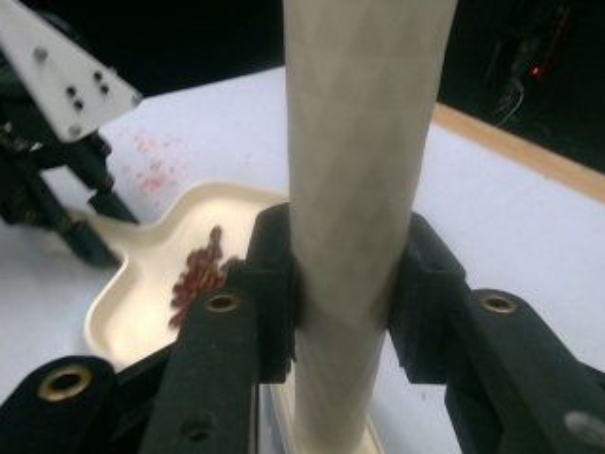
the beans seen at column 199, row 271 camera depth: 288 mm
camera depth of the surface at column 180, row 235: 316 mm
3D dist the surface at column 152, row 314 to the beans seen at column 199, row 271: 43 mm
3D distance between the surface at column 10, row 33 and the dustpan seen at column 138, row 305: 164 mm
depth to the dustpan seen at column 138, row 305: 267 mm
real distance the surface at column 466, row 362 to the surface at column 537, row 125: 2077 mm
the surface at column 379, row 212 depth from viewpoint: 71 mm
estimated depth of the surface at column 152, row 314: 262 mm
